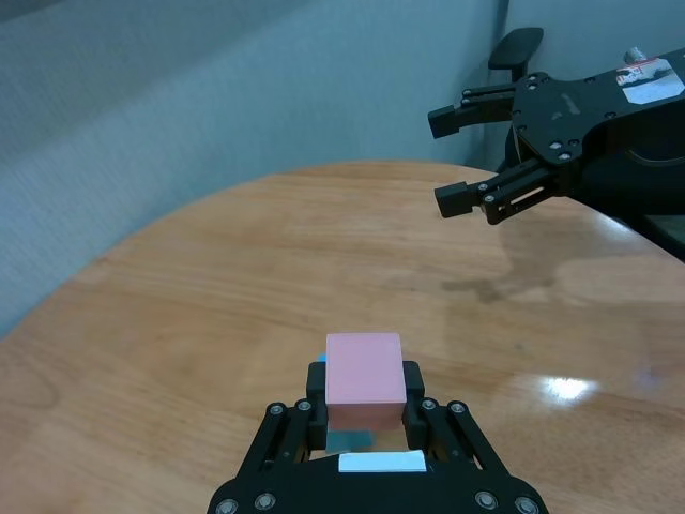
Input: From the camera, how far is the pink cube at (364,366)?
[A] 6 inches
[B] 4 inches
Output: [A] 6 inches
Input: What's the camera-distance offset of the spot at (210,233) beyond the spot at (549,210)?
[A] 6 inches
[B] 11 inches
[C] 3 inches
Output: [C] 3 inches
Input: Which is further into the scene, the spot at (118,453) or the spot at (319,418)?
[A] the spot at (319,418)
[B] the spot at (118,453)
Output: [B] the spot at (118,453)
